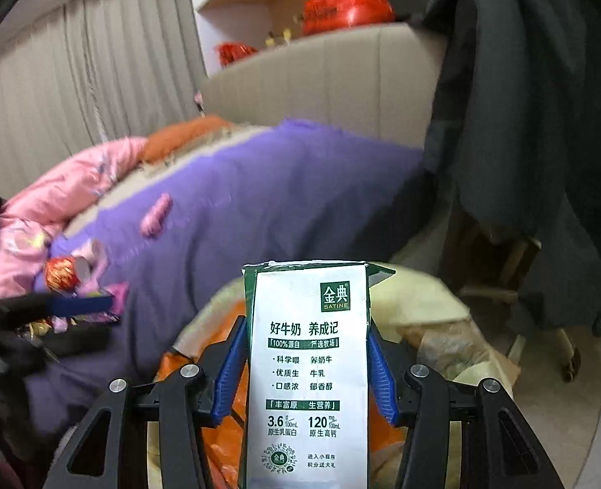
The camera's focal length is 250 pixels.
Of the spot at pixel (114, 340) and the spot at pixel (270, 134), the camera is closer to the spot at pixel (114, 340).
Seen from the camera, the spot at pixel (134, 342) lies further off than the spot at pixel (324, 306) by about 11.1 centimetres.
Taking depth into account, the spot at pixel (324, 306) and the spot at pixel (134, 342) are 23.3 centimetres apart.
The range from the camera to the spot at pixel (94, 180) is 70.0 centimetres.
